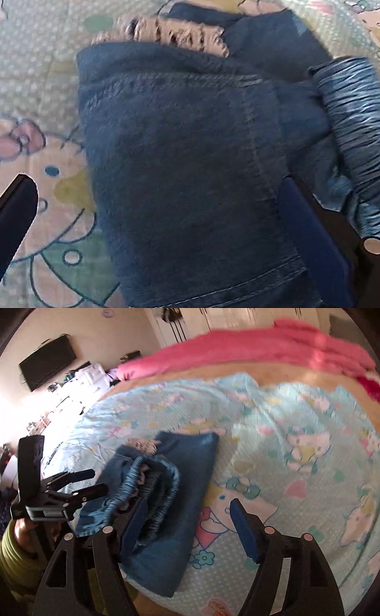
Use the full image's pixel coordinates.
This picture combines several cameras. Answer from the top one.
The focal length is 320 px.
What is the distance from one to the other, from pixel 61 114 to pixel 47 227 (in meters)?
0.064

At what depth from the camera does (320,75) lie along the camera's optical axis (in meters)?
0.143

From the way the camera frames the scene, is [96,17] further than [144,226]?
Yes

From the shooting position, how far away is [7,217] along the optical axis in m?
0.084

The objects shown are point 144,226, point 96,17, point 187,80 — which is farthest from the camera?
point 96,17

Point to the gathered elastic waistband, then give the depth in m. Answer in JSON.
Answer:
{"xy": [372, 148], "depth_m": 0.128}

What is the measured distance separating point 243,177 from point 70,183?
0.083 m

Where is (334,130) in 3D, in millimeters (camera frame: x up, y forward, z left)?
(8, 137, -67)

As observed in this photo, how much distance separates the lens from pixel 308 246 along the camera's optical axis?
0.091 m

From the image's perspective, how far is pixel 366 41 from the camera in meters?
0.287

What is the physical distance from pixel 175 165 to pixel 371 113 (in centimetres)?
9.5

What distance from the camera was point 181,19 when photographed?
19.5 centimetres

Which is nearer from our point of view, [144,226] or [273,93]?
[144,226]

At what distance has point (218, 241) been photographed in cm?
10.9

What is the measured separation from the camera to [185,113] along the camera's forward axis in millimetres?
122

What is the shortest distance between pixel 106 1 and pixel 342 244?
0.728ft

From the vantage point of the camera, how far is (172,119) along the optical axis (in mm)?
120

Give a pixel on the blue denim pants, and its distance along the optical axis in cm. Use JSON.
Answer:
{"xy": [198, 179], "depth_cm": 11.4}

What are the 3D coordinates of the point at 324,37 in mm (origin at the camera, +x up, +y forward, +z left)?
(103, 266, -130)
